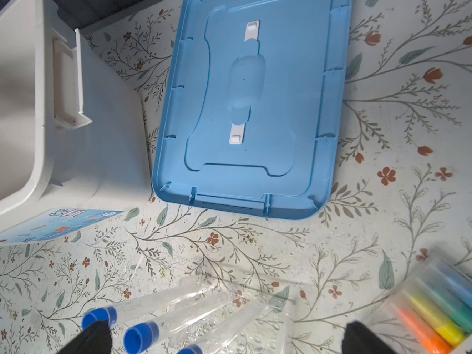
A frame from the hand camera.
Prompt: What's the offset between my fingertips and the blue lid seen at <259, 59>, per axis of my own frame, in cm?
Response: right by 4.8 / up by 9.7 / forward by 30.3

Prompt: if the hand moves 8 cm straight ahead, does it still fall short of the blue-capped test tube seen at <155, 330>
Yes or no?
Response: No.

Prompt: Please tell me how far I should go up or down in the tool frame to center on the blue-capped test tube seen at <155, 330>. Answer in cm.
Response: down by 5.8

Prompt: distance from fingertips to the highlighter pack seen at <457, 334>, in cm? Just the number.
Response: 22.3

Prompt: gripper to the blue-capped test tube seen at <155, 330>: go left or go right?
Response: left

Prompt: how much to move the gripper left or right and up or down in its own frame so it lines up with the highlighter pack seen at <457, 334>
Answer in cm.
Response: right by 19.1 / down by 9.5

